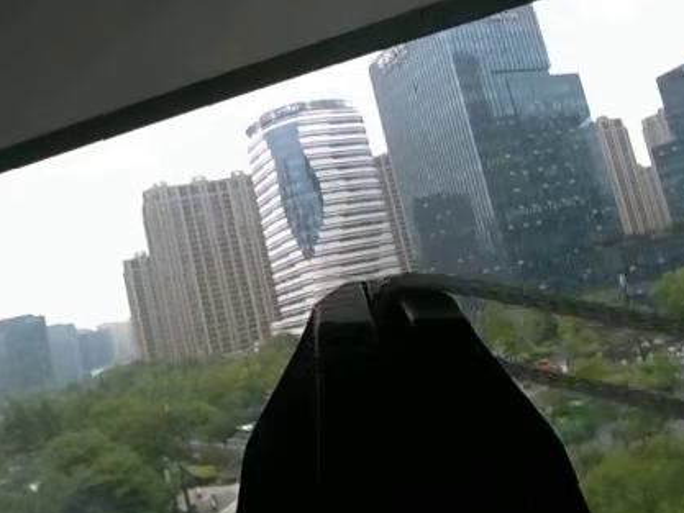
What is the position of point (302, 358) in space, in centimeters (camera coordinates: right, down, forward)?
(-0.5, 1.2, 7.6)

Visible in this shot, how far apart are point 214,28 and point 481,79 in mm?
366

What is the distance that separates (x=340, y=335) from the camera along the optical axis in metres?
0.079

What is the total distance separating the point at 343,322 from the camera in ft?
0.273

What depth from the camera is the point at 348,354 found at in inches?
2.94

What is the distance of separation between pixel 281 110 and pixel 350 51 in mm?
165

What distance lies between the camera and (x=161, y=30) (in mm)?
796

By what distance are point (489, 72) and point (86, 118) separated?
537 millimetres

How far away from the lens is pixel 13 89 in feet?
2.655

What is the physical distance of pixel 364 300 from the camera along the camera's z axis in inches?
3.58

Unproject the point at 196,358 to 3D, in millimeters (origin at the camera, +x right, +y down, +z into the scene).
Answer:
(-219, 152, 973)

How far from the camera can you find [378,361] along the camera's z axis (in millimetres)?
74

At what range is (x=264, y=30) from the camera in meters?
0.793

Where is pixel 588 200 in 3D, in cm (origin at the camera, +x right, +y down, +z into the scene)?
(32.8, -7.5, 88.4)

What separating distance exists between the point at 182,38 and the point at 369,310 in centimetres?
78.7

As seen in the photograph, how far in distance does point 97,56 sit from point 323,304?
2.672 feet

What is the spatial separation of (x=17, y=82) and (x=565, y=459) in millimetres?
894

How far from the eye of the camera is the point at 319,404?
2.73 inches
